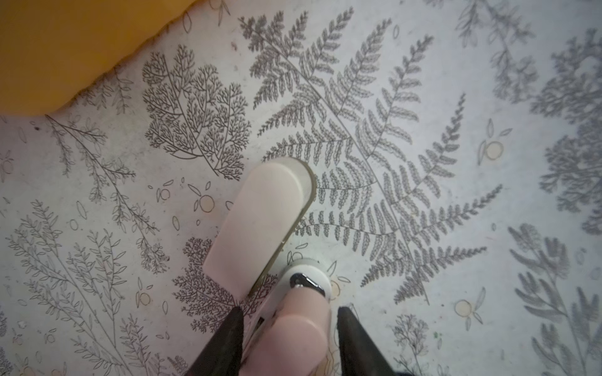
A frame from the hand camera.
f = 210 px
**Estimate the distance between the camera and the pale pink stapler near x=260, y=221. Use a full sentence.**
The camera sees the pale pink stapler near x=260, y=221 at a depth of 7.5 cm.

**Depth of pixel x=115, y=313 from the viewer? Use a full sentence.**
The camera's distance to pixel x=115, y=313 comes out to 13.6 cm.

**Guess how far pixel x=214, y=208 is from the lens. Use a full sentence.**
Pixel x=214, y=208 is at a depth of 11.8 cm.

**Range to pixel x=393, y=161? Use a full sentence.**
Pixel x=393, y=161 lies at roughly 10.3 cm from the camera.

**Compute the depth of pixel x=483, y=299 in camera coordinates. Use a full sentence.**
In this image, the depth of pixel x=483, y=299 is roughly 10.5 cm.

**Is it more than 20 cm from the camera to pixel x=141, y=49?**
no

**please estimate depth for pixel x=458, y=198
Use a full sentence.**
Seen from the camera, pixel x=458, y=198 lies at a depth of 10.1 cm.

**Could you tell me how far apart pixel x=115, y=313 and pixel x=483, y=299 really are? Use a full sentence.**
Measured point to point, pixel x=115, y=313 and pixel x=483, y=299 are 21.4 cm apart.

